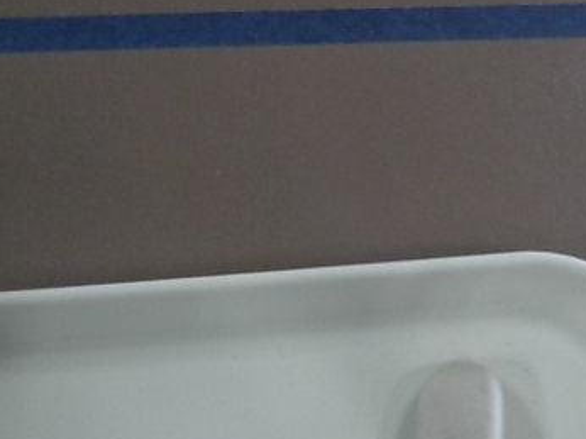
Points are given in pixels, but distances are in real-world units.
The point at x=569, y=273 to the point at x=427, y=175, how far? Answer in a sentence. The actual distance between the point at x=569, y=273 and the point at x=427, y=175 is close to 4.2 cm.
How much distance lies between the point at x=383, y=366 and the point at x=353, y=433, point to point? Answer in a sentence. The point at x=383, y=366 and the point at x=353, y=433 sit about 1.6 cm from each other.
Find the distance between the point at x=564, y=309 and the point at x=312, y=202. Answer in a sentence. Between the point at x=564, y=309 and the point at x=312, y=202, the distance is 6.3 cm.
